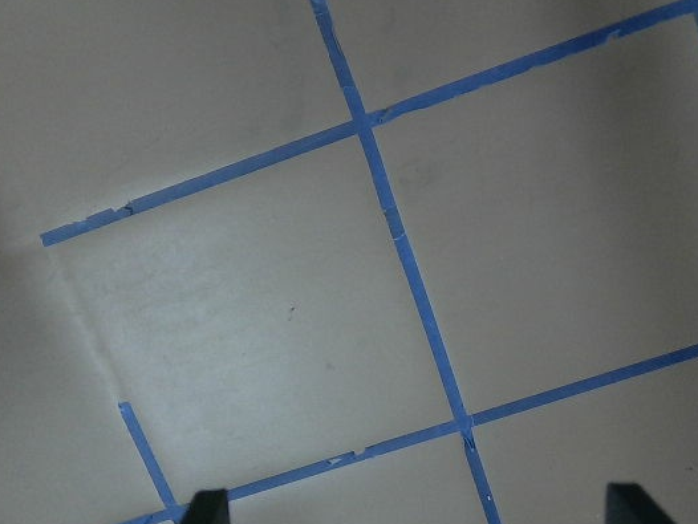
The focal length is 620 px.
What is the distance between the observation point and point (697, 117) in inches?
16.53

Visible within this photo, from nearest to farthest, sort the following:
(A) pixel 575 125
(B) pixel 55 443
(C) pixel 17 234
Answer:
(A) pixel 575 125 → (C) pixel 17 234 → (B) pixel 55 443

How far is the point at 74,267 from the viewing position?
465 millimetres

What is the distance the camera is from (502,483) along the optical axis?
0.483 meters

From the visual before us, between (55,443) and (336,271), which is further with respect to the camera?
(55,443)

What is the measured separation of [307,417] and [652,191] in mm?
304

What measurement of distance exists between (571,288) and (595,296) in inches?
0.74

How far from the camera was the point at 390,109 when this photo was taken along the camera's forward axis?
0.430 m

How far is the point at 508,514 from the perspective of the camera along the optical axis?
0.488 meters

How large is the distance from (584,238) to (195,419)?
0.326 meters

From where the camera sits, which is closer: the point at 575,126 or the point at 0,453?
the point at 575,126

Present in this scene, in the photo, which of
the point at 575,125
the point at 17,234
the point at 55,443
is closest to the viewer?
the point at 575,125

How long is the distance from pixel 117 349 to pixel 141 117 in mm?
175

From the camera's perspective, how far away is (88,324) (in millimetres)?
473

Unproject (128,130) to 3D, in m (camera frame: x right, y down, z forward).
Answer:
(-0.156, -0.093, 0.443)

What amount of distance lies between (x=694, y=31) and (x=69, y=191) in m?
0.447

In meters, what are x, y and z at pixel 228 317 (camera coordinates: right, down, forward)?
(-0.090, 0.042, 0.467)

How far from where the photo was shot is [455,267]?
0.450 meters

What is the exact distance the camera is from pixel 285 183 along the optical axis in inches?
17.48

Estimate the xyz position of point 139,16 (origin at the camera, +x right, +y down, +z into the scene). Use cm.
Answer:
(-14.1, -16.6, 42.6)

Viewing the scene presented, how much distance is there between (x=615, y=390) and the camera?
463mm

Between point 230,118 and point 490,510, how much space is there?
14.26 inches

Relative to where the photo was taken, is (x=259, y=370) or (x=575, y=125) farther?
(x=259, y=370)
